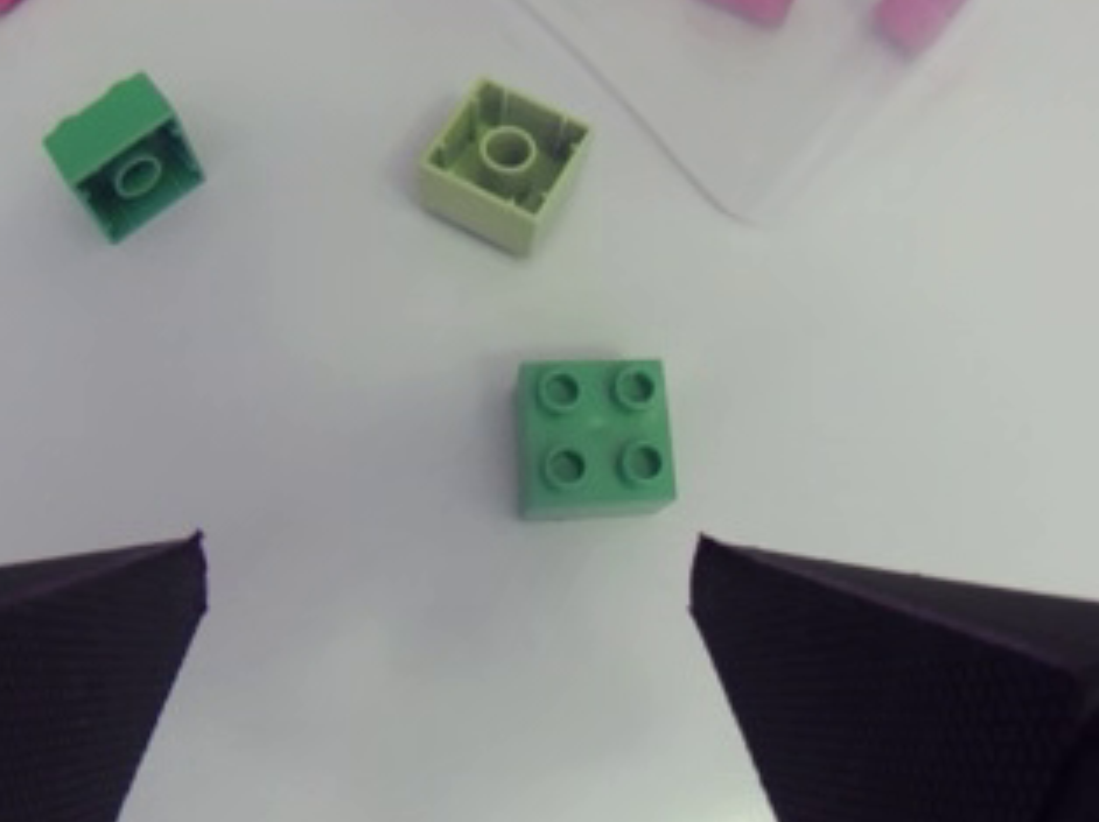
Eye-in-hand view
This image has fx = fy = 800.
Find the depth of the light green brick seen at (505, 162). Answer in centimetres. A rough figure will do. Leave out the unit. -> 19
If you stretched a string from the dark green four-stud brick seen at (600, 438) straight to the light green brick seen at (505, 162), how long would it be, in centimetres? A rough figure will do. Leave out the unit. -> 7
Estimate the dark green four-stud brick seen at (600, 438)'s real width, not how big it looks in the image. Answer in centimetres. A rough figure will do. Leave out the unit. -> 3
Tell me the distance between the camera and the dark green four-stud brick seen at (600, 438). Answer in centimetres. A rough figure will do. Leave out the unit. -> 16
